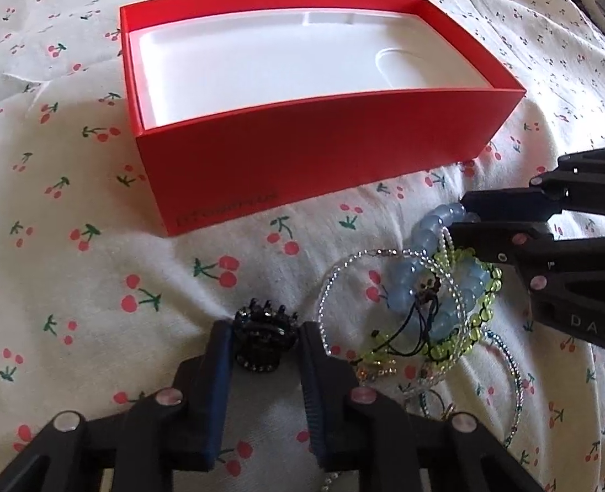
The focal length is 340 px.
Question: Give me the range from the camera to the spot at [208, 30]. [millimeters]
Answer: Roughly 128 mm.

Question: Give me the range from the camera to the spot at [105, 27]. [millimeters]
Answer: Roughly 161 mm.

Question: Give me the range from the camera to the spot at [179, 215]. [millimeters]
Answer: Roughly 115 mm.

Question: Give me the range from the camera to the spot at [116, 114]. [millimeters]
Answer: Roughly 140 mm.

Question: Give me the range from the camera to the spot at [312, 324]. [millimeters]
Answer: Roughly 113 mm.

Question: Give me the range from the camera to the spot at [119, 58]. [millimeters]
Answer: Roughly 159 mm.

